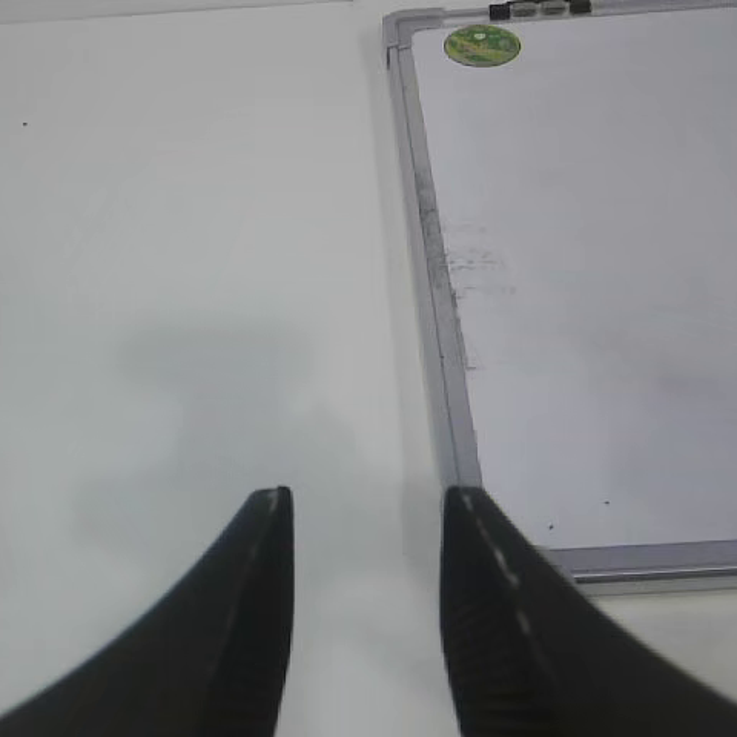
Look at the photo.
<question>I'd like the distance from the camera to the board at pixel (599, 386). (in mm) Reply in plain English.</question>
<answer>About 371 millimetres from the camera.</answer>
<question>How should I move, left or right, to get my gripper in line with the board at pixel (599, 386)? Reply in plain English.</question>
<answer>My answer: right.</answer>
